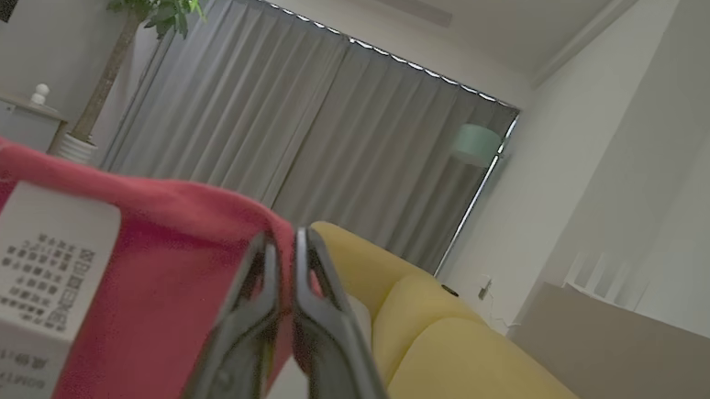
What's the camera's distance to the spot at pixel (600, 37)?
About 2.57 m.
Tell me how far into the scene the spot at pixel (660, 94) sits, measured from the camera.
I'd say 1.70 m.
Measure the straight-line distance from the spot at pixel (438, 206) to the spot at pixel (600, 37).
~1.53 m
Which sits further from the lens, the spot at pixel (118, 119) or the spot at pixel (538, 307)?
The farther one is the spot at pixel (118, 119).
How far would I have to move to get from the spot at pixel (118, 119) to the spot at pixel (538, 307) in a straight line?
Estimated: 3.46 m.
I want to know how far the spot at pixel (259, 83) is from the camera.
3.71 m from the camera.
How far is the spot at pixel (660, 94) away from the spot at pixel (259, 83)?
2.79 m
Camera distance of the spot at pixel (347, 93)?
It's 3.70 m away.
